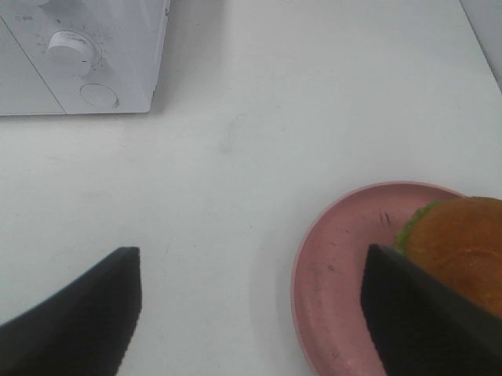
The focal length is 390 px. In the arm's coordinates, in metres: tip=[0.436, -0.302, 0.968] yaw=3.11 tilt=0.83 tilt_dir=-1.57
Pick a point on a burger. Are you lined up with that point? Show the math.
Burger: at (463, 243)
Spot straight below the gripper: (252, 335)
Error right in the picture ≈ 0.139 m
Error up in the picture ≈ 0.048 m
Picture right, in the arm's axes = (cos(yaw), sin(yaw)) = (cos(3.11), sin(3.11)) = (-1.000, 0.032)
Picture up, in the arm's axes = (-sin(yaw), cos(yaw)) = (-0.032, -1.000)
Move = error right * picture right + error up * picture up = 0.139 * (-1.000, 0.032) + 0.048 * (-0.032, -1.000) = (-0.141, -0.044) m
Target = tip + move = (0.436, -0.302) + (-0.141, -0.044) = (0.295, -0.346) m
Length of the move = sqrt((-0.141)^2 + (-0.044)^2) = 0.148 m
Lined up (within 0.02 m)? 0.148 >= 0.02, so no
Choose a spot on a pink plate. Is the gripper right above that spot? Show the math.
Pink plate: at (337, 266)
Spot straight below the gripper: (252, 335)
Error right in the picture ≈ 0.076 m
Error up in the picture ≈ 0.056 m
Picture right, in the arm's axes = (cos(yaw), sin(yaw)) = (cos(3.11), sin(3.11)) = (-1.000, 0.032)
Picture up, in the arm's axes = (-sin(yaw), cos(yaw)) = (-0.032, -1.000)
Move = error right * picture right + error up * picture up = 0.076 * (-1.000, 0.032) + 0.056 * (-0.032, -1.000) = (-0.078, -0.054) m
Target = tip + move = (0.436, -0.302) + (-0.078, -0.054) = (0.358, -0.356) m
Length of the move = sqrt((-0.078)^2 + (-0.054)^2) = 0.095 m
Lined up (within 0.02 m)? 0.095 >= 0.02, so no
